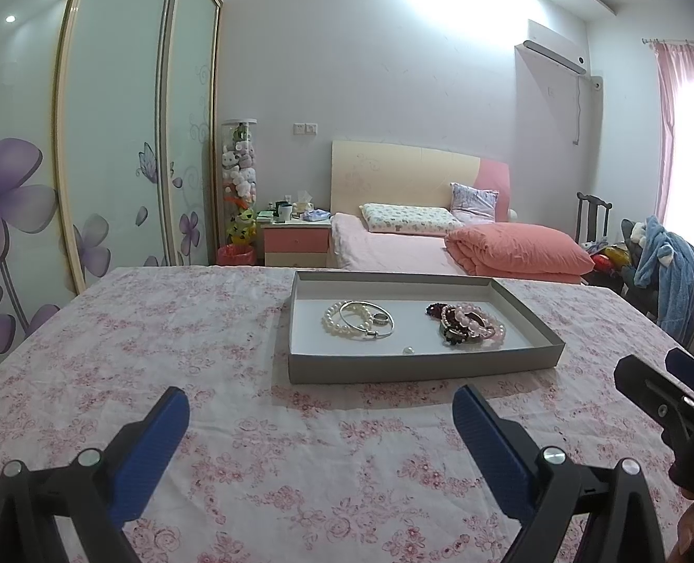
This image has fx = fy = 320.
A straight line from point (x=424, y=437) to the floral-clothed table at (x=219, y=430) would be 0.170 metres long.
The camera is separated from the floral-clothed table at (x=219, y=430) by 0.225 metres.
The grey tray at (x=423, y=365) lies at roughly 0.296 metres from the camera.
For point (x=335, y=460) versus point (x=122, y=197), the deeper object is point (x=122, y=197).
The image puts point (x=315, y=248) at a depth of 2.146 metres.
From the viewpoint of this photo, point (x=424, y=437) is 0.238 metres away.
